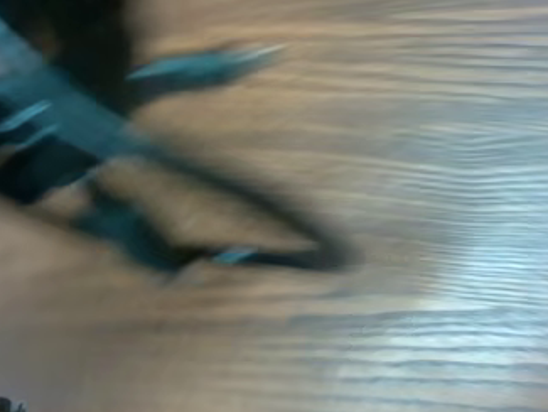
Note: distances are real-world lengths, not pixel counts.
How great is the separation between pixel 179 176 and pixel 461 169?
0.178m

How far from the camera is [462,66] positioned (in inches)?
11.91

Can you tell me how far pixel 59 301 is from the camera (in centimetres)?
38.4

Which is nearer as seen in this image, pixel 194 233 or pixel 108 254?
pixel 194 233

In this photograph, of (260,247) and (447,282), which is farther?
(260,247)

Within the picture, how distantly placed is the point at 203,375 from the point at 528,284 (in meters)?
0.193

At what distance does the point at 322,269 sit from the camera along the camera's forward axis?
312 mm

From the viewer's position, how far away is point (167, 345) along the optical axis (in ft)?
1.126

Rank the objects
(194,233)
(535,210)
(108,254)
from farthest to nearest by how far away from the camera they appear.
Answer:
(108,254) → (194,233) → (535,210)

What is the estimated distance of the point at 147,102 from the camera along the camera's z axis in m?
0.387

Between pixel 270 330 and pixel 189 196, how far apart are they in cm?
10.2

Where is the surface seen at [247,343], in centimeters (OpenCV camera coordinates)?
(-1.6, 8.1, 32.2)

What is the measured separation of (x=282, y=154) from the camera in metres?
0.337

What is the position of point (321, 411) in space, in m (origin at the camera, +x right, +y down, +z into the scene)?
(0.026, 0.113, 0.297)

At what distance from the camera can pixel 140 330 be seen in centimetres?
35.3

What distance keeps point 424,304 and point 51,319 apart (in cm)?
25.4

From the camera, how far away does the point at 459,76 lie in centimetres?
30.2

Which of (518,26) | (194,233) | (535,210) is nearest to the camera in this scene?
(535,210)

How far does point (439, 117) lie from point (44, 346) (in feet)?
0.984

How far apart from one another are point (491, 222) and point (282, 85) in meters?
0.152

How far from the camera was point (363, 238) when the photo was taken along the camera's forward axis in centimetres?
30.6

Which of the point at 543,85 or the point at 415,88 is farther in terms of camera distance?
the point at 415,88

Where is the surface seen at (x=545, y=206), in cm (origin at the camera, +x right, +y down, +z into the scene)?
(13.9, 0.0, 27.1)
